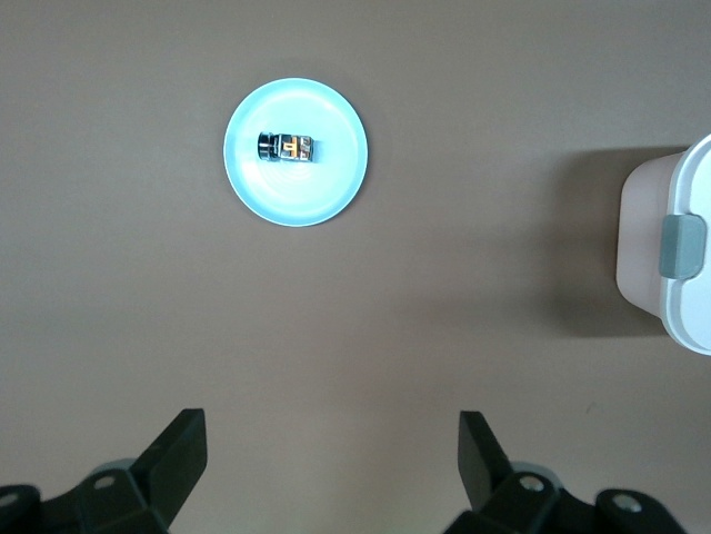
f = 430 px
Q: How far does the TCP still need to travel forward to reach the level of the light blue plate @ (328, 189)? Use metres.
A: About 0.421 m
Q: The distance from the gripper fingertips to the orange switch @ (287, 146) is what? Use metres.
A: About 0.434 m
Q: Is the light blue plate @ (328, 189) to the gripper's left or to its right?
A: Left
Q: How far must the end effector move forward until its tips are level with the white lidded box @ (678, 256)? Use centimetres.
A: About 27.0 cm
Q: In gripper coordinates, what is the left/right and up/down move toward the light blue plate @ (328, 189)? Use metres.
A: 0.031 m left, then 0.135 m up
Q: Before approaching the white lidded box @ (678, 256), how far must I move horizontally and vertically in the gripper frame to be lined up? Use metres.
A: 0.330 m right, then 0.054 m up
